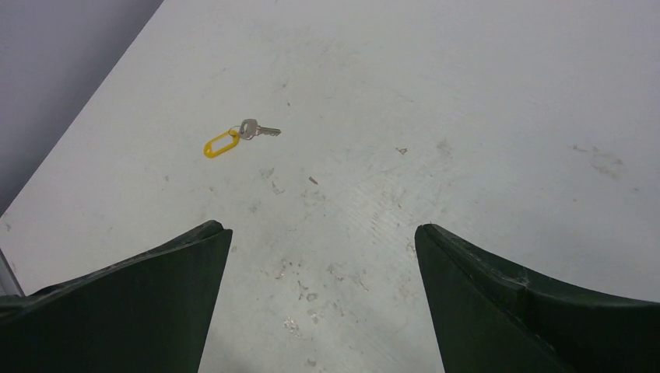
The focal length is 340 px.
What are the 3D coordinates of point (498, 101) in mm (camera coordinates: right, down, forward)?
(154, -76, 303)

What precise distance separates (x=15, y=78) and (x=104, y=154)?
16.5cm

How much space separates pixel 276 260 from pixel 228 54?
0.902 ft

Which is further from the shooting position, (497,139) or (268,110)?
(268,110)

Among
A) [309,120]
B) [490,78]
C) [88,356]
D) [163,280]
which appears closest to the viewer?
[88,356]

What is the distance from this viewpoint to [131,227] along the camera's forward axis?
41.0 centimetres

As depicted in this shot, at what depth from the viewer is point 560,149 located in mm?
276

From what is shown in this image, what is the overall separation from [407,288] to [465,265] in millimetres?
203

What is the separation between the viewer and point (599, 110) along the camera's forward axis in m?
0.27

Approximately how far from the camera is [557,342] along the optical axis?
59 millimetres

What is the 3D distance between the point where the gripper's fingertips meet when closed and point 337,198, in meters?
0.18

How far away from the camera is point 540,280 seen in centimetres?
7.9

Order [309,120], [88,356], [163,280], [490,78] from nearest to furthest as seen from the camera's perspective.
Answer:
[88,356] < [163,280] < [490,78] < [309,120]

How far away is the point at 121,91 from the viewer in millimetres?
490

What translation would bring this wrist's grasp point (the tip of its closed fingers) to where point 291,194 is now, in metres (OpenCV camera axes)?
(-0.034, -0.009, 0.199)

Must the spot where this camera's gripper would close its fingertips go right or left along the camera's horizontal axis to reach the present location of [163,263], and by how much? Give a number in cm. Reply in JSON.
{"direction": "left", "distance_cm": 4.3}

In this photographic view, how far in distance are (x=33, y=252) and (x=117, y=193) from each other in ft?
0.53

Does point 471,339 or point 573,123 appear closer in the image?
point 471,339

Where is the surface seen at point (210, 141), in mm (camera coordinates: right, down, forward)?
(-139, -53, 402)

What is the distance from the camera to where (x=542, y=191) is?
0.892 ft

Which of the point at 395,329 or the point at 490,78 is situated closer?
the point at 395,329

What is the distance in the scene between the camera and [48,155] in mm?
542

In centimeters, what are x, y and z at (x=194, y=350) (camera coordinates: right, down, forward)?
(-4.5, 5.5, 11.2)

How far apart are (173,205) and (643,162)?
44.7cm

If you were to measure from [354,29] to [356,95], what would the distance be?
3.39 inches

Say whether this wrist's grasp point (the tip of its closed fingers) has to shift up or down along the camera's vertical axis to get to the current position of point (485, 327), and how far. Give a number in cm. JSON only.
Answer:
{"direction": "down", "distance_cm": 1.7}

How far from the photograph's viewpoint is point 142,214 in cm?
41.0
